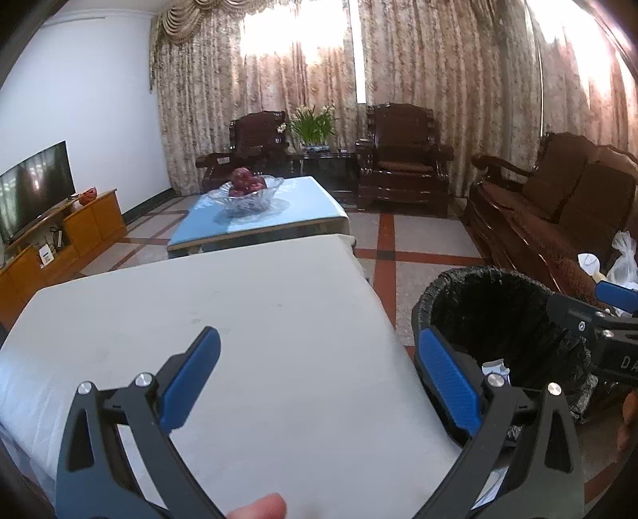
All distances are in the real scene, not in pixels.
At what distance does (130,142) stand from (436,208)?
399.6 cm

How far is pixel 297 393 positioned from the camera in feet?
0.888

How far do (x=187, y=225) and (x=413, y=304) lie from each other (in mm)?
1037

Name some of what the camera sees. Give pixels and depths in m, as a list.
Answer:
- white cloth-covered table (247, 319): 0.386 m
- blue-topped coffee table (279, 216): 0.767 m

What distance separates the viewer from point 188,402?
0.074m

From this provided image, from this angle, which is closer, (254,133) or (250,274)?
(250,274)

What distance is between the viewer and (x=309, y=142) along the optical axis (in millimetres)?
2136

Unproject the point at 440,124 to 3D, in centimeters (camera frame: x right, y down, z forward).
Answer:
(132.3, -152.7, 215.4)

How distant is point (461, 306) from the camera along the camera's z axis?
40.3 centimetres

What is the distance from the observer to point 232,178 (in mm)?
771

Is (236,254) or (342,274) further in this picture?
(236,254)

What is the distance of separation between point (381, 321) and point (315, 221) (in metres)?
0.443

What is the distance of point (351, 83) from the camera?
217.7 cm

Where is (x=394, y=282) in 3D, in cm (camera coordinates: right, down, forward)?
(39.0, 10.0, 126.4)

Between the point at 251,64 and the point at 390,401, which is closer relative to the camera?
the point at 390,401

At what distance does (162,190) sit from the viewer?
10.821 feet

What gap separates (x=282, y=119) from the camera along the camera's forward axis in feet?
8.023

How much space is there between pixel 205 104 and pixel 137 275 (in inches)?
128.09
